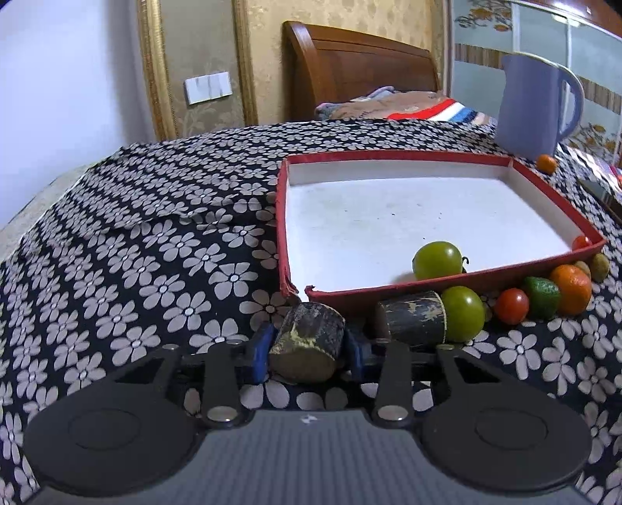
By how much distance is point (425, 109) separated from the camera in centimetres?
129.9

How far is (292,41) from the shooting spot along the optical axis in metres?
0.985

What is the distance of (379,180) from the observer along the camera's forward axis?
1.058 ft

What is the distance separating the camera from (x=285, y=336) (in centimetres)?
13.0

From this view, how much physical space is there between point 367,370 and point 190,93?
0.992 metres

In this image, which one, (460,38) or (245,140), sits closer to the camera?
(245,140)

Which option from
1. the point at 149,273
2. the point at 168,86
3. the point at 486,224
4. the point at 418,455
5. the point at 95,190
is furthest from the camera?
the point at 168,86

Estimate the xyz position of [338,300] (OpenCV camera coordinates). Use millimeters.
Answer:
(16, 23, 157)

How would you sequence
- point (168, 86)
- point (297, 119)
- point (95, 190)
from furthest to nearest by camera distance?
1. point (297, 119)
2. point (168, 86)
3. point (95, 190)

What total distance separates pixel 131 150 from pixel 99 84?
1.355 feet

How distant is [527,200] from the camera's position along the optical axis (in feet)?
0.962

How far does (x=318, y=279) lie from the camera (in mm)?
207

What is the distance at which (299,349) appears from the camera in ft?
0.400

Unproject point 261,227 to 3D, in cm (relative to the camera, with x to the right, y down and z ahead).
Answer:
(-4.2, -2.8, 25.9)

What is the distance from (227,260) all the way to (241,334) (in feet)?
0.251

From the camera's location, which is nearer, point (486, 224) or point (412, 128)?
point (486, 224)

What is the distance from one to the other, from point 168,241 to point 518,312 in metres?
0.296

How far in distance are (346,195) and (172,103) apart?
79.1 cm

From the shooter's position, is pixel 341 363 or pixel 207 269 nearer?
pixel 341 363

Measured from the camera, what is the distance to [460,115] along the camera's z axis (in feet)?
4.982

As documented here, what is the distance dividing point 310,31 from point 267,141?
0.983 metres

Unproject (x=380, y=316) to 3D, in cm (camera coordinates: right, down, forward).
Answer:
(3.9, 3.1, 15.4)

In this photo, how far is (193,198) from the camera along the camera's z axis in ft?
1.072
